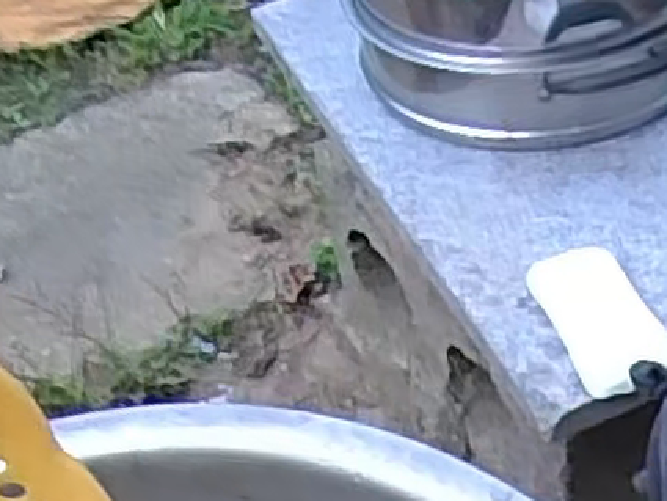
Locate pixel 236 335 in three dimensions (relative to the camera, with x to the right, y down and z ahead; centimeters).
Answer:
(-9.8, 8.5, 118.3)

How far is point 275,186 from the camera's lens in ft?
4.485

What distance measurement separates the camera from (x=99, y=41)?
66.91 inches

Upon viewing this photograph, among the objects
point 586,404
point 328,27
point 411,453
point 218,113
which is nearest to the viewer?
point 411,453

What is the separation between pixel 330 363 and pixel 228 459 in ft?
1.804

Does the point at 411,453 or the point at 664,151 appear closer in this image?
the point at 411,453

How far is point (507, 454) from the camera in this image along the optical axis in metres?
0.894

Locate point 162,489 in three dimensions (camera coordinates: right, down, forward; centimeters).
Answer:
(-8.8, 12.2, 60.4)

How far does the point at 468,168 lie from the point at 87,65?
0.950 meters

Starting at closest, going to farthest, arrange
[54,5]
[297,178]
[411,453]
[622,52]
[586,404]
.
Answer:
[411,453] → [586,404] → [622,52] → [297,178] → [54,5]

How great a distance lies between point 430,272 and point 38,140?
0.895 m

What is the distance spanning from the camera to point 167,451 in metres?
0.592

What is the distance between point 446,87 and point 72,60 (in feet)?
3.125

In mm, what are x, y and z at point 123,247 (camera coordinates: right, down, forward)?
(-237, -4, 1323)

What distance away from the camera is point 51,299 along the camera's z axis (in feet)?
4.170

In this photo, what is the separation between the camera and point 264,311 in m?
1.198

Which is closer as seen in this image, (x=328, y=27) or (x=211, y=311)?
(x=328, y=27)

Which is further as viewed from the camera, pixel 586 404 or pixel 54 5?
pixel 54 5

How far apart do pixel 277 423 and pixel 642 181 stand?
35.0 centimetres

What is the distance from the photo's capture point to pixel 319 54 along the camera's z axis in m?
1.000

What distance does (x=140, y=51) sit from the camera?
1.659 metres

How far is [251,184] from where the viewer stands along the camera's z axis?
1.384 metres

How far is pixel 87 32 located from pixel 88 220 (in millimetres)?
448
